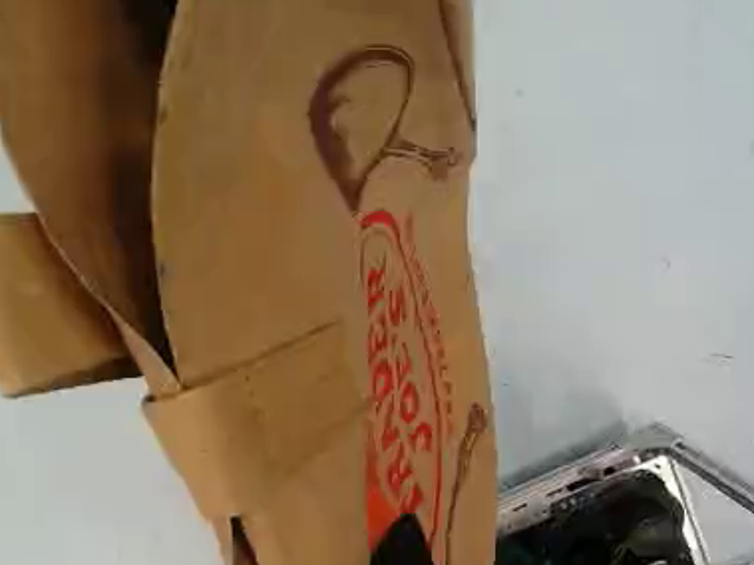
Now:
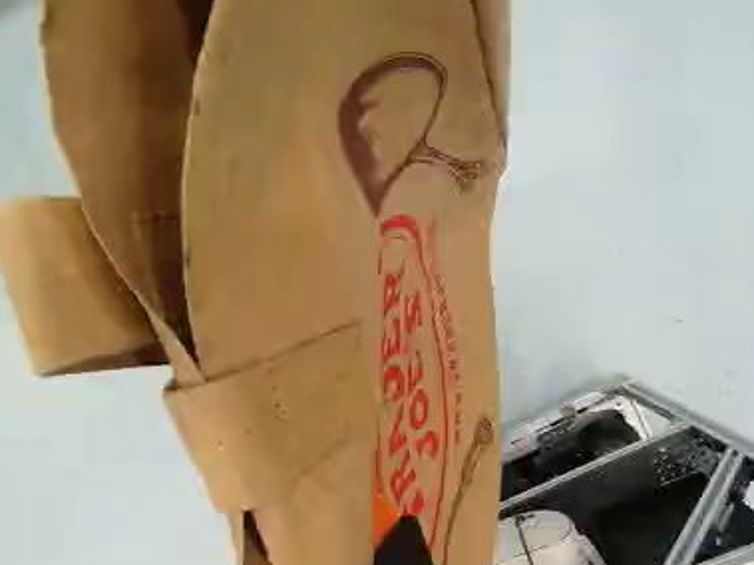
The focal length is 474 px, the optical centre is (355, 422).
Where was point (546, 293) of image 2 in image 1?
[566, 313]
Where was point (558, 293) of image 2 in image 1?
[581, 314]
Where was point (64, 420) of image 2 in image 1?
out of view
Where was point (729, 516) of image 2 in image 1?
out of view
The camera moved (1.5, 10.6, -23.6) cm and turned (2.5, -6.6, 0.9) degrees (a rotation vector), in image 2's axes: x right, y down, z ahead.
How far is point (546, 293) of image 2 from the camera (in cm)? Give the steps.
Same point in image 1: (566, 313)
Lens distortion: small
Without the rotation = (566, 313) rotated by (-2.5, 6.6, -0.9) degrees = (631, 325)
Parallax in x = 631 − 546 = 85 px
Pixels from centre = 631 − 355 = 276 px
Depth = (focal length × move right − pixels from centre × move ahead) ÷ parallax = (474 × 1.5 − 276 × (-23.6)) ÷ 85 = (711 − (-6513.6)) ÷ 85 = 7224.6 ÷ 85 = 85.0 cm
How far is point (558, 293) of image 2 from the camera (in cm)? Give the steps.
Same point in image 1: (581, 314)
Lens distortion: small
Without the rotation = (581, 314) rotated by (-2.5, 6.6, -0.9) degrees = (648, 325)
Parallax in x = 648 − 558 = 90 px
Pixels from centre = 648 − 355 = 293 px
Depth = (focal length × move right − pixels from centre × move ahead) ÷ parallax = (474 × 1.5 − 293 × (-23.6)) ÷ 90 = (711 − (-6914.8)) ÷ 90 = 7625.8 ÷ 90 = 84.7 cm
